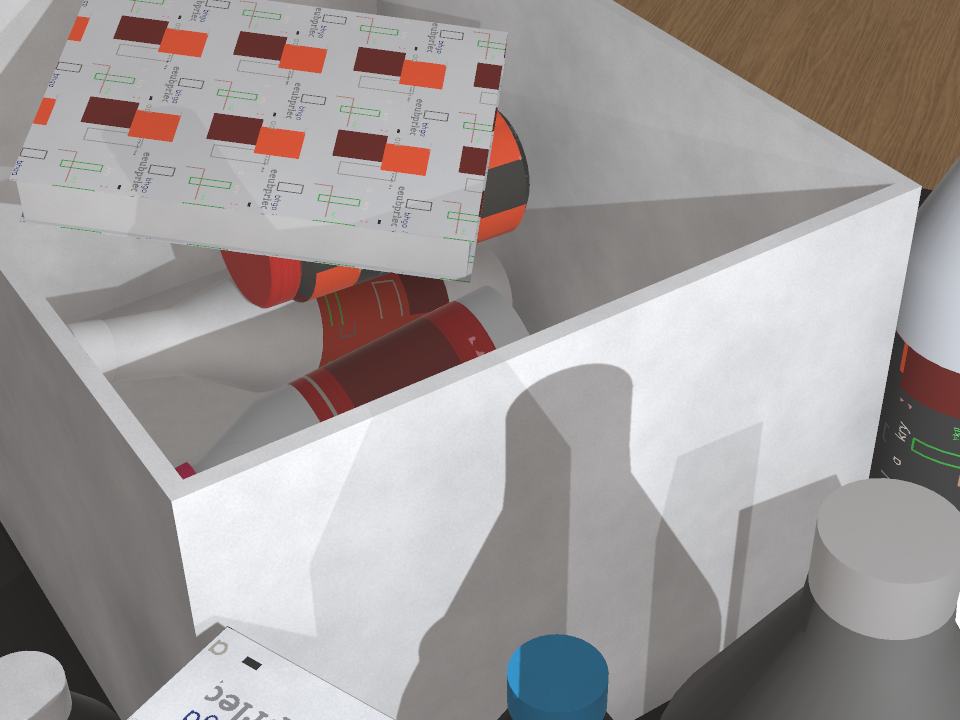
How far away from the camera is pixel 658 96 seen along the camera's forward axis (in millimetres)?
698

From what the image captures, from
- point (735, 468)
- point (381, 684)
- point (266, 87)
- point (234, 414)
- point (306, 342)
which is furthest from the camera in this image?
point (234, 414)

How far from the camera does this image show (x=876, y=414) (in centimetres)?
65.4

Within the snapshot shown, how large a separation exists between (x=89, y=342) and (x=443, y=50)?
0.206 m

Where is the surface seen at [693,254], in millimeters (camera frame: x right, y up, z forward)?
(96, 47, 718)

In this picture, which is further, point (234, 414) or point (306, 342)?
point (234, 414)

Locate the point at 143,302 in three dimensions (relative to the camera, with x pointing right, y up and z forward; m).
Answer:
(-0.191, 0.033, 0.908)

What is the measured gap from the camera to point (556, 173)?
79.5 centimetres

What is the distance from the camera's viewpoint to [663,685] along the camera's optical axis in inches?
26.46

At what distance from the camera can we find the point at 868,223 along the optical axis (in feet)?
1.909

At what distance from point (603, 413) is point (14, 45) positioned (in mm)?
399

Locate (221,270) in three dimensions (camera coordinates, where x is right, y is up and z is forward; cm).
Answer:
(-15.0, 5.2, 93.2)

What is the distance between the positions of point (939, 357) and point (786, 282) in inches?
3.30

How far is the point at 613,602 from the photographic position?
618 millimetres

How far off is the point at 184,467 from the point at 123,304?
12.64 inches

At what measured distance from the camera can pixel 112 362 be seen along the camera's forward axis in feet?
2.358

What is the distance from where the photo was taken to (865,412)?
649 millimetres

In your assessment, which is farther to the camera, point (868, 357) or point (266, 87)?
point (266, 87)

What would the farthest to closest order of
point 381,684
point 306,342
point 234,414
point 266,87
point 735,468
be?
point 234,414 > point 306,342 > point 266,87 > point 735,468 > point 381,684

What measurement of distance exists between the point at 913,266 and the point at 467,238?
177mm

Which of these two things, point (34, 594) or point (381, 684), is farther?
point (34, 594)

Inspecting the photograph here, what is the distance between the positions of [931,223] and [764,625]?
296mm

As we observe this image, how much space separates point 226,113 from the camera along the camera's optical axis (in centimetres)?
69.3
